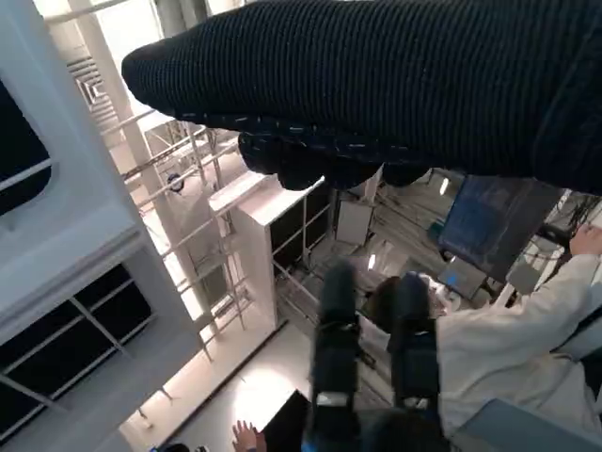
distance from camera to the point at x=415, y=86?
About 62 millimeters.
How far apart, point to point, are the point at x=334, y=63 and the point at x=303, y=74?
About 6 millimeters.
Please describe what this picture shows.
The picture shows a tilted view of a bright indoor workspace with white structures and metal railings, with large dark, ribbed finger-like parts in the foreground and a person in a light-coloured long-sleeved top at the right.
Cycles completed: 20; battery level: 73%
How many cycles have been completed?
20 cycles have been completed.
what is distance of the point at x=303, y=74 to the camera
About 69 millimeters.
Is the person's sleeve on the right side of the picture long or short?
The sleeve is long.
